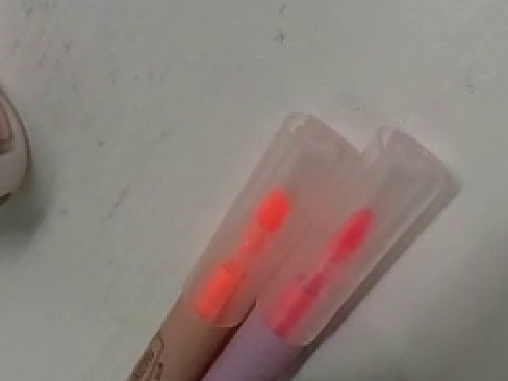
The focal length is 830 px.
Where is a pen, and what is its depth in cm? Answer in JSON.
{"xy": [282, 196], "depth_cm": 13.7}
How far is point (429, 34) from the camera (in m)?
0.121
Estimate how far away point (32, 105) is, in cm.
14.8
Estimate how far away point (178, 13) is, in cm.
13.2
